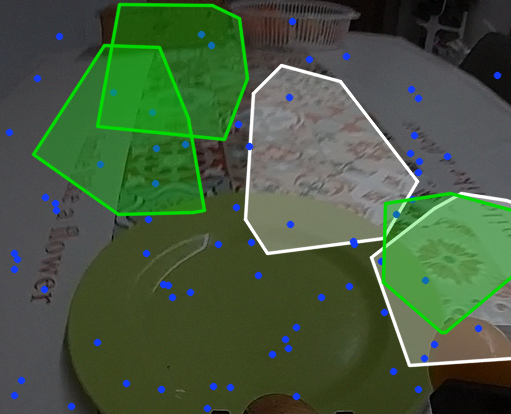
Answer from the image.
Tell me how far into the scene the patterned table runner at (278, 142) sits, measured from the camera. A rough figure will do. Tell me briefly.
The patterned table runner at (278, 142) sits about 0.48 meters away.
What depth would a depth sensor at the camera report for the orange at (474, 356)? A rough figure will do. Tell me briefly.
0.13 meters from the camera.
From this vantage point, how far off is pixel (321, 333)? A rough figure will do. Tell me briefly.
0.25 meters.
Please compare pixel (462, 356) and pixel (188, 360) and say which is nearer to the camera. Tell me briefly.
Going with pixel (462, 356).
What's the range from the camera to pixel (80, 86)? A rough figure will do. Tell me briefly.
Looks like 0.69 meters.
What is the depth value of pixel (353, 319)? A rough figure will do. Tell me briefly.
About 0.26 meters.
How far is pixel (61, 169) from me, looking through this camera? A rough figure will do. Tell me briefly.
Estimated at 0.44 meters.
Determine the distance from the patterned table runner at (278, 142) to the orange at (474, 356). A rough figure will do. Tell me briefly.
It comes to 0.38 meters.
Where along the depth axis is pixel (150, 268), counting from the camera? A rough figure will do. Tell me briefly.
That's 0.29 meters.
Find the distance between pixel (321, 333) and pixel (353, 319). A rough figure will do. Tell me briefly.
It's about 0.02 meters.
